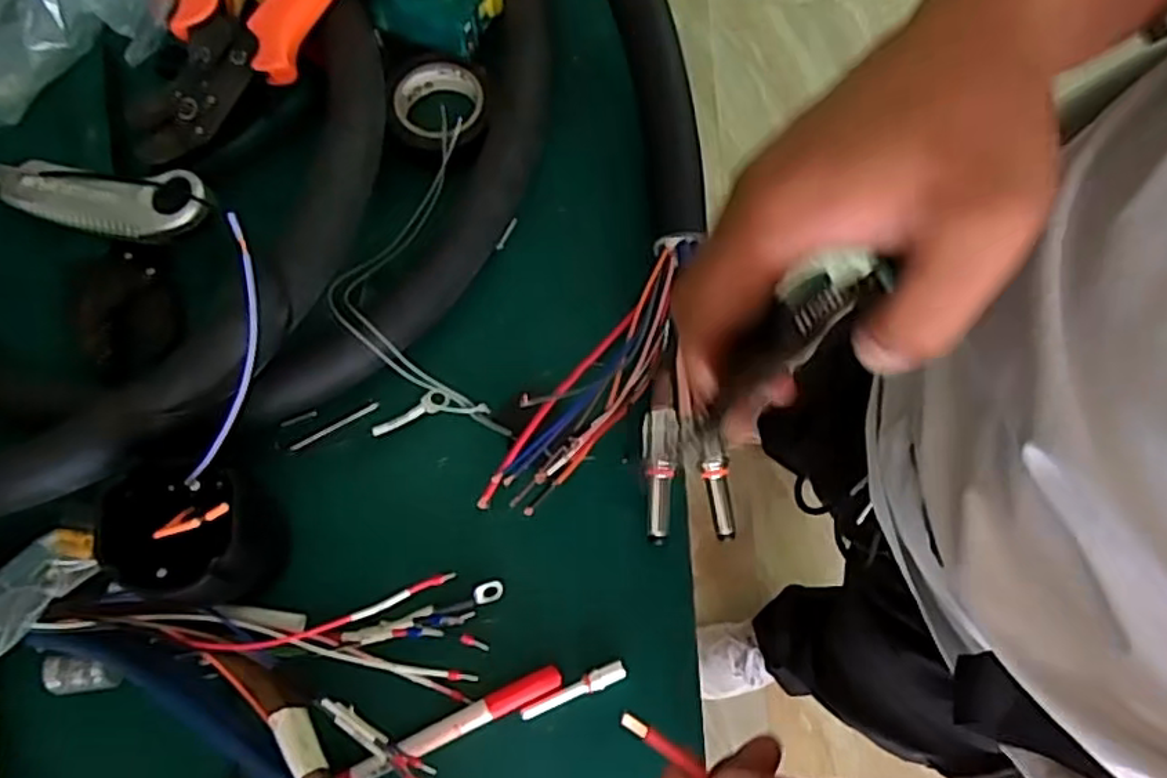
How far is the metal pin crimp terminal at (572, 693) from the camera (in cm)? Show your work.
Edges: (519, 714), (625, 668)
Real size ≈ 5.9 cm
Size in the image = √((625 − 519)² + (714 − 668)²) = 116 px
Focal length ≈ 800 px
Depth = focal length × real size / size in the image = 800 × 5.9 / 116 = 40.7 cm
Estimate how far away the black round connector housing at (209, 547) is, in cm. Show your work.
Edges: (94, 533), (288, 533)
Real size ≈ 9.5 cm
Size in the image = 288 − 94 = 194 px
Depth = focal length × real size / size in the image = 800 × 9.5 / 194 = 39.2 cm
